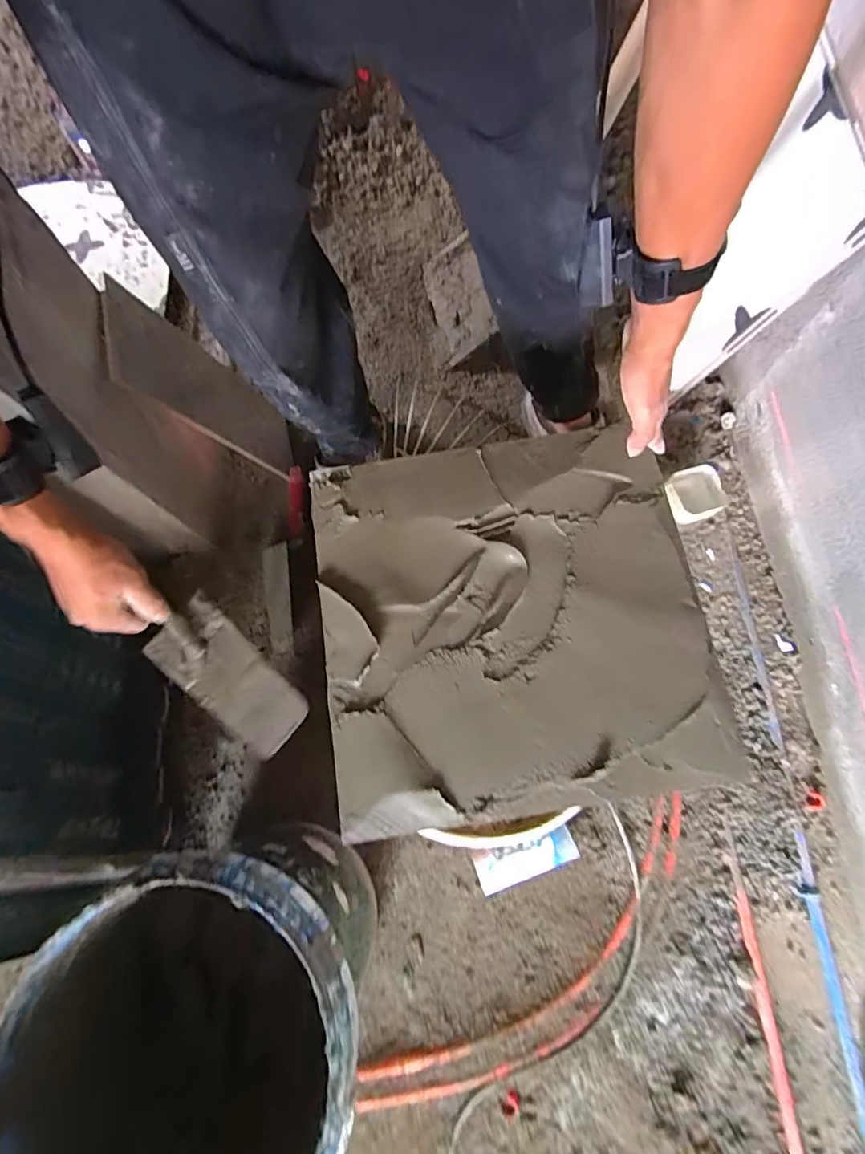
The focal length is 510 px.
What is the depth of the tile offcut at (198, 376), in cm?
81.1
